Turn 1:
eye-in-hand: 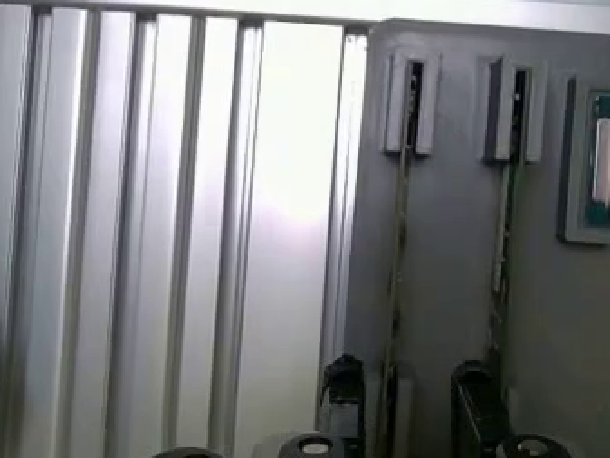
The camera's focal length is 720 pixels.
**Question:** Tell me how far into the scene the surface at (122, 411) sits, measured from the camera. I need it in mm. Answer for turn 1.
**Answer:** The camera is 272 mm from the surface at (122, 411).

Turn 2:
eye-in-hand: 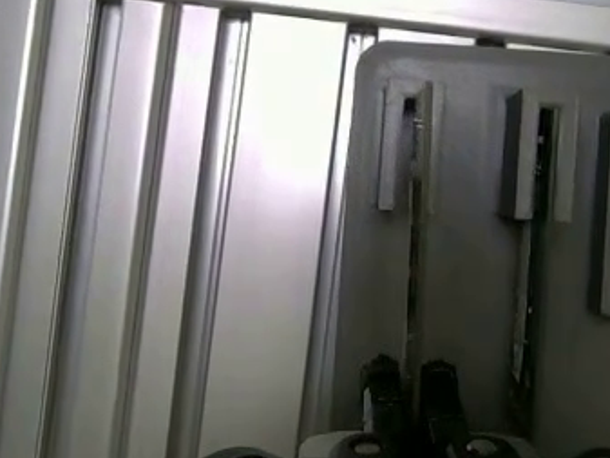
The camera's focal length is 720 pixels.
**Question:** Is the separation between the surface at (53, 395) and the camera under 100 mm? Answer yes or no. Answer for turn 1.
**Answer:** no

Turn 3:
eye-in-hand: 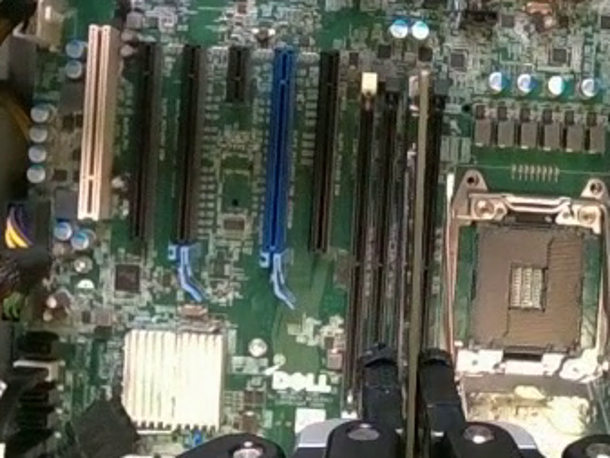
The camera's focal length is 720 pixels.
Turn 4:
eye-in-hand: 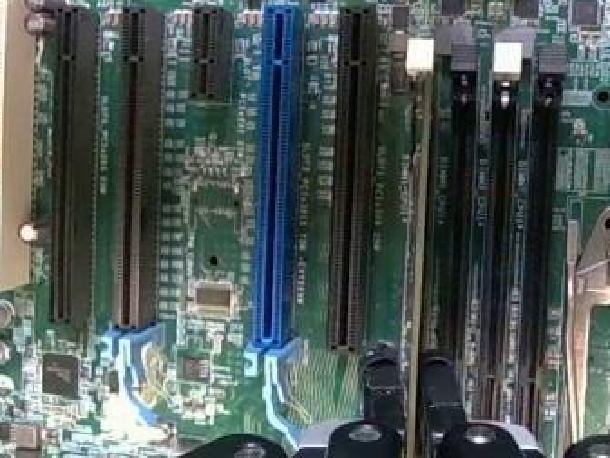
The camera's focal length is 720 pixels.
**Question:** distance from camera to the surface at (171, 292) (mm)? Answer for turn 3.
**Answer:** It's 335 mm away.

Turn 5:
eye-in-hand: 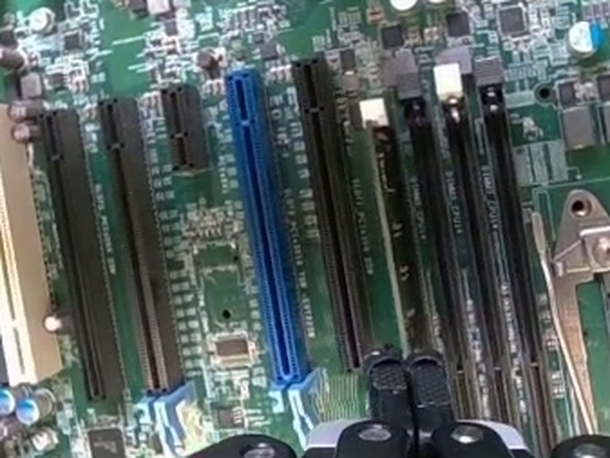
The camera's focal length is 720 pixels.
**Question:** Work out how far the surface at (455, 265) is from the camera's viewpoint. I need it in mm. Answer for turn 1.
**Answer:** About 253 mm.

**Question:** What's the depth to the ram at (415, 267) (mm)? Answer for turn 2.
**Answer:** Depth: 209 mm.

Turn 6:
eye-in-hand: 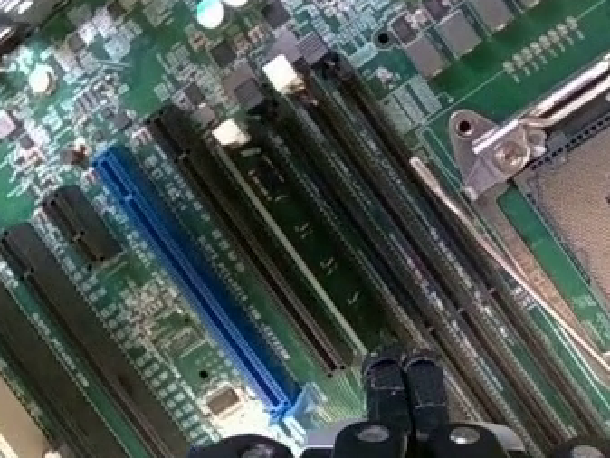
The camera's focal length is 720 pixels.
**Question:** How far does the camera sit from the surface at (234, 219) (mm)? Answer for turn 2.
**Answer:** Roughly 219 mm.

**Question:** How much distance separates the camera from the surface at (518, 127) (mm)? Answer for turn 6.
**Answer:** 181 mm, roughly.

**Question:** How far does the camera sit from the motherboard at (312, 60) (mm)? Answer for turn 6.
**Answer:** Approximately 176 mm.

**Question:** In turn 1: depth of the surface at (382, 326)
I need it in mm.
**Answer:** About 255 mm from the camera.

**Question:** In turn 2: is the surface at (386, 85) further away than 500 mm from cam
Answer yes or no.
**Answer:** no

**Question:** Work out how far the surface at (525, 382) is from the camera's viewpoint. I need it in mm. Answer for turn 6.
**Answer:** Somewhere near 200 mm.

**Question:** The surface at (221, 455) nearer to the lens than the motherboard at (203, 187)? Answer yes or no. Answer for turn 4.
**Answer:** yes

